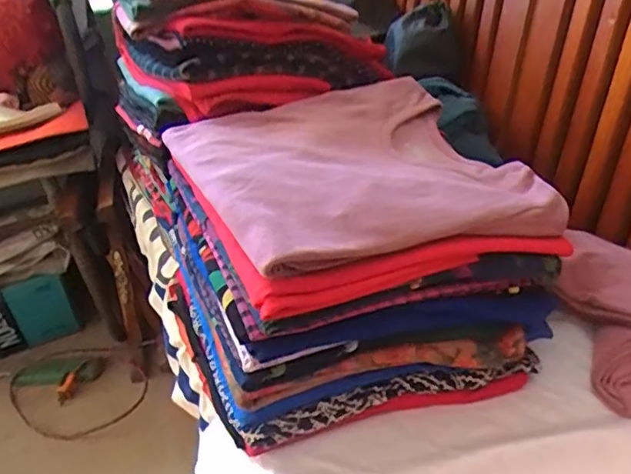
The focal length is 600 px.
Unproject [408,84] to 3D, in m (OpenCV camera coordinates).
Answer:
(0.114, -0.186, 0.728)

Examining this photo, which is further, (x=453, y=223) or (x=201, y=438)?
(x=201, y=438)

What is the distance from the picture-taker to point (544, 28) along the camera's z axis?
0.79 m

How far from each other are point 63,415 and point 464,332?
0.84 metres

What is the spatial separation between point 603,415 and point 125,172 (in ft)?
2.59

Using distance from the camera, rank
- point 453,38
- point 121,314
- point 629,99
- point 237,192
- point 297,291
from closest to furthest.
point 297,291 → point 237,192 → point 629,99 → point 453,38 → point 121,314

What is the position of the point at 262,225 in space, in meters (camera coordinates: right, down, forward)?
(-0.041, -0.009, 0.470)

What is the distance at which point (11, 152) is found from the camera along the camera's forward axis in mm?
917

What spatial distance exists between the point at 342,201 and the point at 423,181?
0.09 m

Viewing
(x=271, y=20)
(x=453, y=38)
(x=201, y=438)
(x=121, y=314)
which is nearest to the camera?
(x=201, y=438)

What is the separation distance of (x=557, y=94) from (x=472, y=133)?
0.394 ft

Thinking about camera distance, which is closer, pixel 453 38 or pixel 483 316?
pixel 483 316

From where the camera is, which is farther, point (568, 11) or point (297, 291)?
point (568, 11)

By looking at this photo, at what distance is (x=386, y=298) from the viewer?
481mm

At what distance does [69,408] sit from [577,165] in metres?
0.94

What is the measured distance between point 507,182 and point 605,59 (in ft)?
0.84

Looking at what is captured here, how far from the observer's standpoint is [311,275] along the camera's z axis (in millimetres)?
450

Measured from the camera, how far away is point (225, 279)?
0.50m

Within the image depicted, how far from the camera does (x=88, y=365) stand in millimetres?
1148

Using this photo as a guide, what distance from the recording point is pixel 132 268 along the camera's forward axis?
1092 mm

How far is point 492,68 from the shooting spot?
0.88m

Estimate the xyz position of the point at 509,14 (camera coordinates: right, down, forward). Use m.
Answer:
(0.271, -0.311, 0.836)

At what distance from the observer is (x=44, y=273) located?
1.19 metres
